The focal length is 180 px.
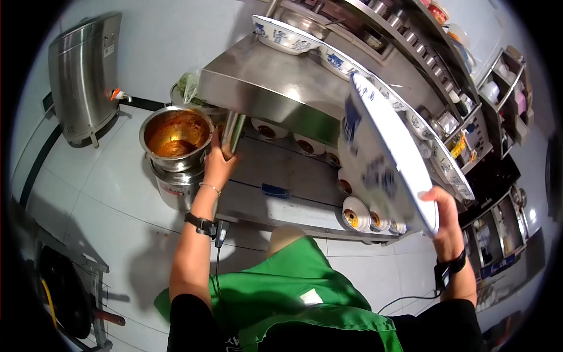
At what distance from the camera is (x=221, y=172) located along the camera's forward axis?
0.414 m

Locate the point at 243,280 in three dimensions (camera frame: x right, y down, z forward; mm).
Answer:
(-114, 279, 417)

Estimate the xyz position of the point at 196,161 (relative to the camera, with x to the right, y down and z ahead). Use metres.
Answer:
(-0.334, -0.057, 0.619)

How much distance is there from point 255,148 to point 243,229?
442 millimetres

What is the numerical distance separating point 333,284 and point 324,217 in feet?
1.660

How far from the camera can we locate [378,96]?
0.900ft

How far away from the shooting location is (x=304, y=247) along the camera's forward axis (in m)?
0.520

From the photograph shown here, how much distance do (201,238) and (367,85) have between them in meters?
0.448

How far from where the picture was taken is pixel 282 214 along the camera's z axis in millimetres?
851

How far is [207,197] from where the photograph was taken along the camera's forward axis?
0.386 metres

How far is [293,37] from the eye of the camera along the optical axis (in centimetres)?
42.4

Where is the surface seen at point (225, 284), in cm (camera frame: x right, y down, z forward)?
(-16.3, 29.1, 40.8)

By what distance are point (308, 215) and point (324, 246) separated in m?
0.314

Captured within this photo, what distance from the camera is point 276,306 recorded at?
0.401 meters

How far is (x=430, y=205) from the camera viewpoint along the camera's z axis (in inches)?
9.19

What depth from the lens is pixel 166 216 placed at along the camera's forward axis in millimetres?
746
